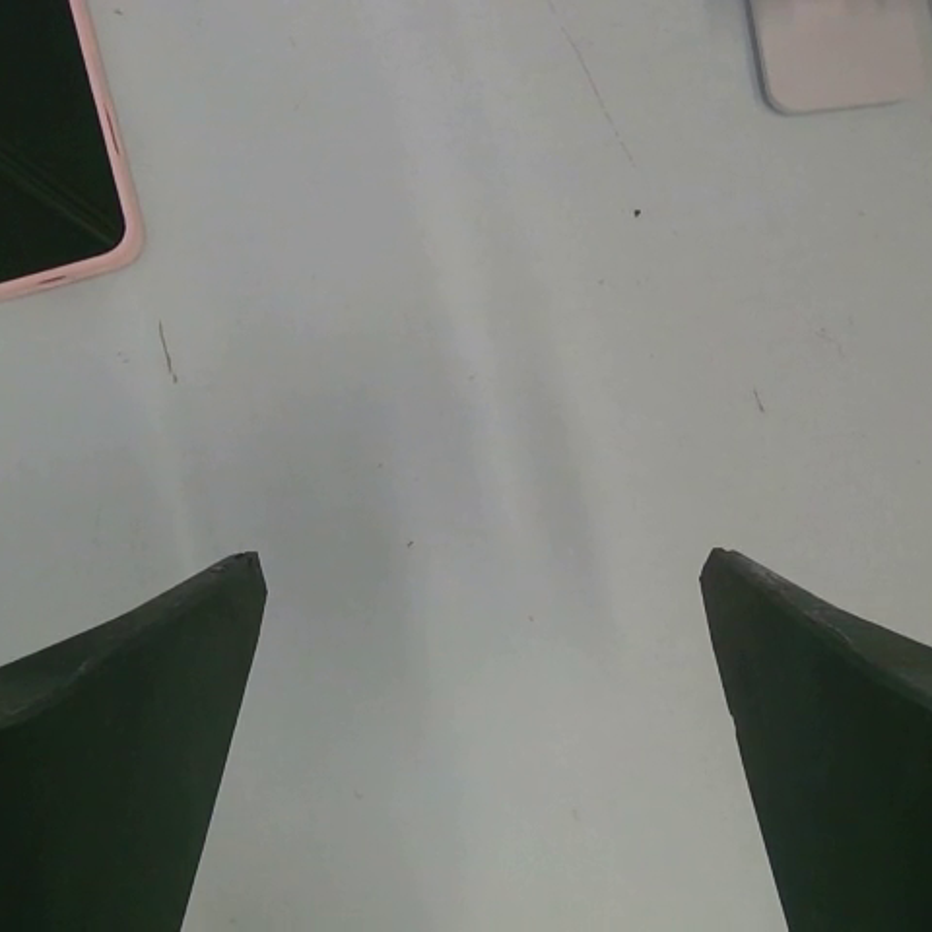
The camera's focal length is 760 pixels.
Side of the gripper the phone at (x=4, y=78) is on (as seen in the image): left
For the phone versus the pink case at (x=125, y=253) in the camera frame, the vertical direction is up.
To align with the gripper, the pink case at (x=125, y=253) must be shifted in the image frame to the right.
